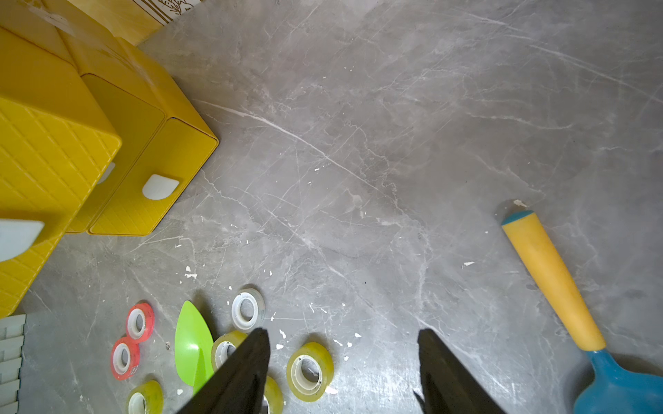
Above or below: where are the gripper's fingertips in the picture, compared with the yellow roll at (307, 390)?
above
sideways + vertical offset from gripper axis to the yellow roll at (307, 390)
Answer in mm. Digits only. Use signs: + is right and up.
-33, -177
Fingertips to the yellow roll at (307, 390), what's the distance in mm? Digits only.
194
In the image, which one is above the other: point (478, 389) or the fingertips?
the fingertips
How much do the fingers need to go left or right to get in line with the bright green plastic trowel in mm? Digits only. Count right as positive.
-193
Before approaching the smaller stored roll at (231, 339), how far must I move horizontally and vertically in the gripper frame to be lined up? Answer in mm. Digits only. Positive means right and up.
-128, -166
